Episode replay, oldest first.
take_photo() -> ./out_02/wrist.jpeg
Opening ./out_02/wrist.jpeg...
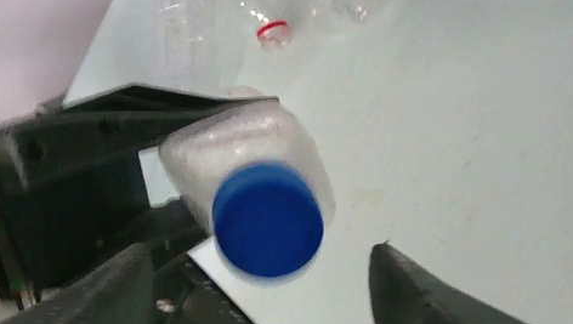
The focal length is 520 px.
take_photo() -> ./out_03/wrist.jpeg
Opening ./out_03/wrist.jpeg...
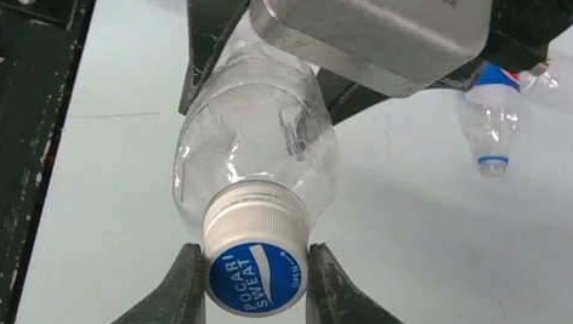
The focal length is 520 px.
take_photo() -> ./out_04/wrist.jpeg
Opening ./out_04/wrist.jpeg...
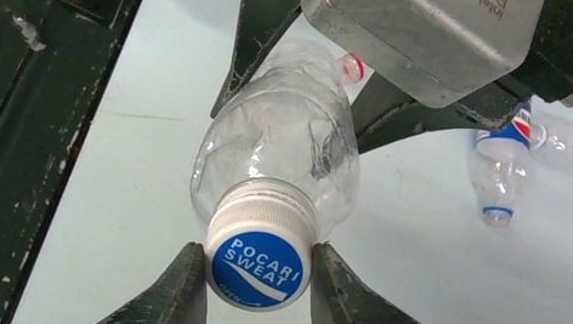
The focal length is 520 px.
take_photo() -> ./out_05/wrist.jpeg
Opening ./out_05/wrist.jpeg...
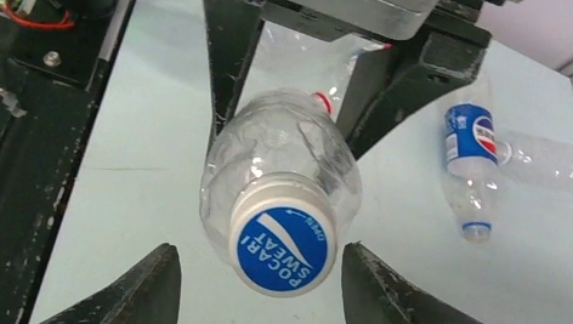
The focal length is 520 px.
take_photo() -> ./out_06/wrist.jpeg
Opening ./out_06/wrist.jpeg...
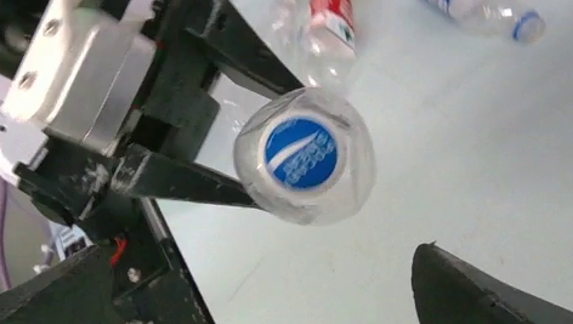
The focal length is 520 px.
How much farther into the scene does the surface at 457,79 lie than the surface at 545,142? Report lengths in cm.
7.6
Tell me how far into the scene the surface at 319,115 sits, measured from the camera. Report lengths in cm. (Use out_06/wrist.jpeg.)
17.1
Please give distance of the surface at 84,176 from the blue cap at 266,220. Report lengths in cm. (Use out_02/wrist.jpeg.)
12.0
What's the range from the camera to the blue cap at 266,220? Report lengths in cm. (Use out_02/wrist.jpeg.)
13.7
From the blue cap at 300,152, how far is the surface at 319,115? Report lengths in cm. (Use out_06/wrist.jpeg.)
1.3
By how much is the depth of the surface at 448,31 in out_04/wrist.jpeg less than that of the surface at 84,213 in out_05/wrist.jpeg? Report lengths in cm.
32.8
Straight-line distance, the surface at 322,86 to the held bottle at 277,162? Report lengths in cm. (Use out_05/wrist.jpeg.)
45.8
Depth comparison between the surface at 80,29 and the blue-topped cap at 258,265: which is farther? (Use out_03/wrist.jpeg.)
surface at 80,29
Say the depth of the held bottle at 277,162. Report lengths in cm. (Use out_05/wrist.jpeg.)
16.3
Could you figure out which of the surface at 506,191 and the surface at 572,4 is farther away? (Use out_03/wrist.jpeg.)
surface at 506,191
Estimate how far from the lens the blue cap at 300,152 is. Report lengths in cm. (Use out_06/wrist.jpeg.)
17.1
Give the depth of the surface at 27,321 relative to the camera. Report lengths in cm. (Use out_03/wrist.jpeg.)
35.9
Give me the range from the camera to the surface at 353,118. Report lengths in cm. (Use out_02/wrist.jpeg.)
45.9
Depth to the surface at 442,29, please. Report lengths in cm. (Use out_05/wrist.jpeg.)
17.3
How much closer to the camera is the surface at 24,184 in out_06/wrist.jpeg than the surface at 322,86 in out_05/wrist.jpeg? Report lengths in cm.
12.8
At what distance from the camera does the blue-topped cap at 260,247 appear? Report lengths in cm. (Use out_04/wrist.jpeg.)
13.4
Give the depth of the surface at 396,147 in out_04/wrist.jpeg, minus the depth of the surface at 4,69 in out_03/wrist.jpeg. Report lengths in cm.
16.8
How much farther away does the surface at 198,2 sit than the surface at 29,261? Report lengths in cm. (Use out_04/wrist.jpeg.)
14.5
